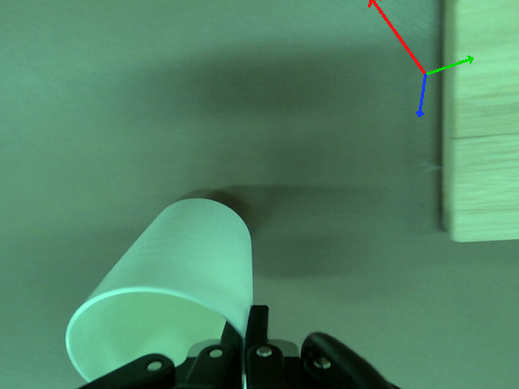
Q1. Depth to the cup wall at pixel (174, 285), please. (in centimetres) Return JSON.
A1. {"result_cm": 12.5}

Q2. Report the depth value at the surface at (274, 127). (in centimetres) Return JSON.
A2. {"result_cm": 18.6}

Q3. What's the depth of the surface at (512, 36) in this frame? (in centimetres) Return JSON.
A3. {"result_cm": 13.8}

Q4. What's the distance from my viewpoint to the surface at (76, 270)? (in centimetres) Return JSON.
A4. {"result_cm": 25.3}

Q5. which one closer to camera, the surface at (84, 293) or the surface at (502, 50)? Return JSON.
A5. {"result": "surface at (502, 50)"}

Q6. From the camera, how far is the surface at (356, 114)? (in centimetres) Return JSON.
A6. {"result_cm": 17.5}

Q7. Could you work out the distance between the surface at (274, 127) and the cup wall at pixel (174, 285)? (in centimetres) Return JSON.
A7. {"result_cm": 9.9}

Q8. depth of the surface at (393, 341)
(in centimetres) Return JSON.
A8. {"result_cm": 22.5}

